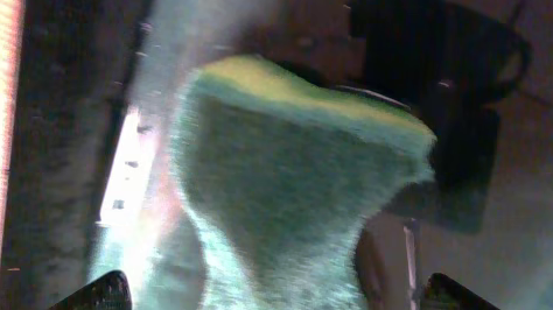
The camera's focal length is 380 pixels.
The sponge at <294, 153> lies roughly 0.04 m from the fingertips.
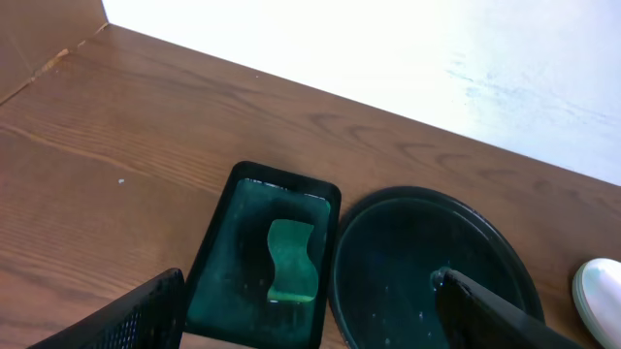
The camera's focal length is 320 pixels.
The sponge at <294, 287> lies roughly 0.36 m from the fingertips.
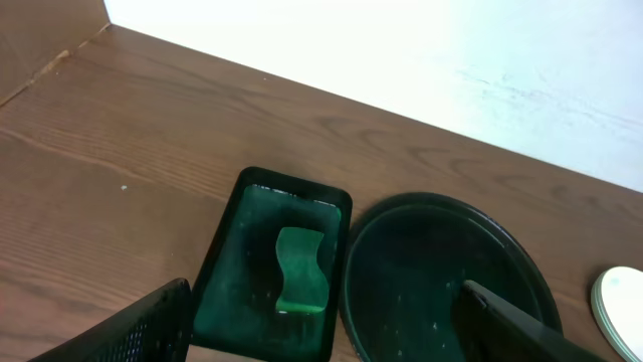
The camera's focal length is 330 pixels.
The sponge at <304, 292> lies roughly 0.36 m from the fingertips.
